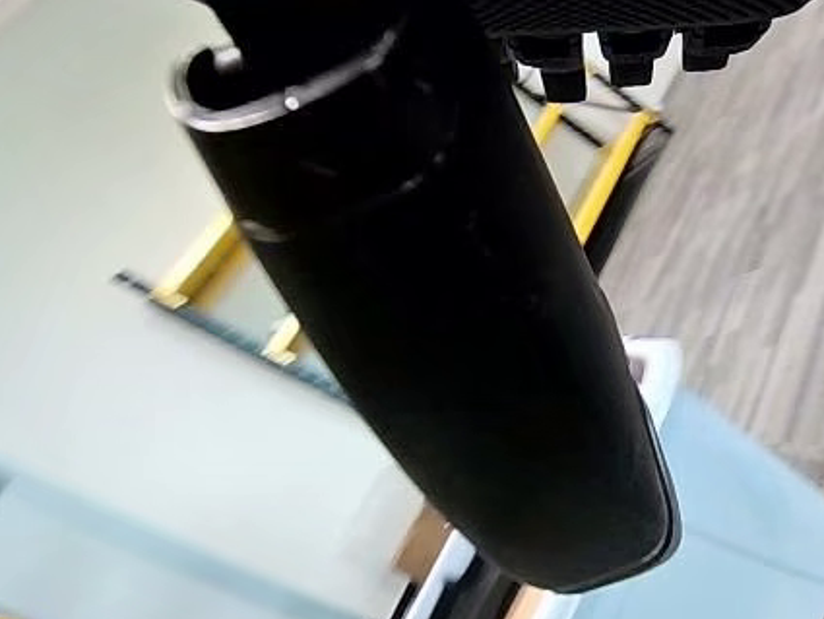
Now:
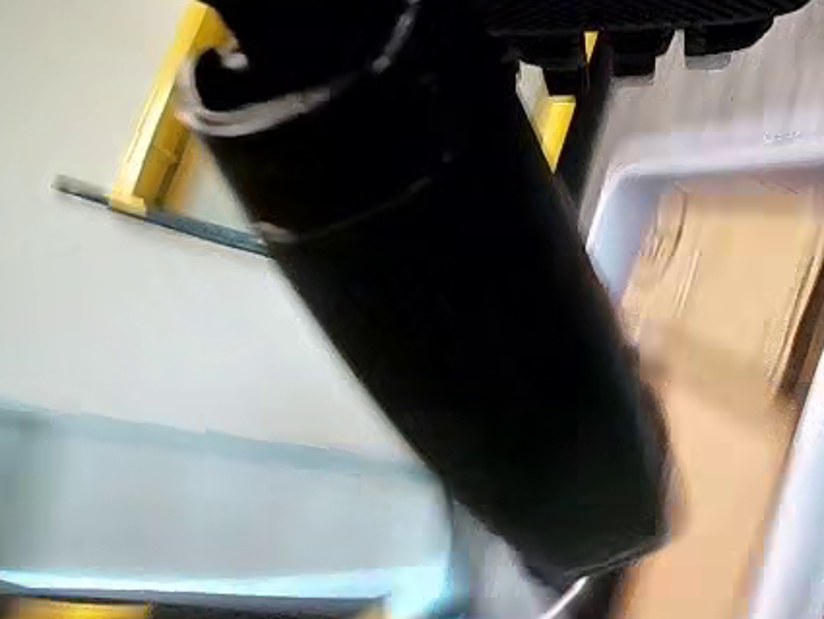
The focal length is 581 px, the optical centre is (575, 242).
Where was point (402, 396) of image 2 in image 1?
on the gripper
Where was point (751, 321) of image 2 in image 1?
hidden
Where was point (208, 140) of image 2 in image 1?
on the gripper
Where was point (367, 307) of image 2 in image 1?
on the gripper
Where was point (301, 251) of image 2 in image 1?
on the gripper
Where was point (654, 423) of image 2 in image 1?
on the gripper
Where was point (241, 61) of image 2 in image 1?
on the gripper
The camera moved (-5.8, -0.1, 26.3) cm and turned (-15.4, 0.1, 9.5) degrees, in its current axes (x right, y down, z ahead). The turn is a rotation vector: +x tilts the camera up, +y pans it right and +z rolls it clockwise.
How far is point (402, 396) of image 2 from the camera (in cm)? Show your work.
Match in image 1: it moves with the camera, so can't triangulate
Depth by eye ≈ 5.9 cm
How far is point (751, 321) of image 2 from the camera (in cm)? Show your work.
Match in image 1: hidden, so can't triangulate
Depth by eye ≈ 40.0 cm
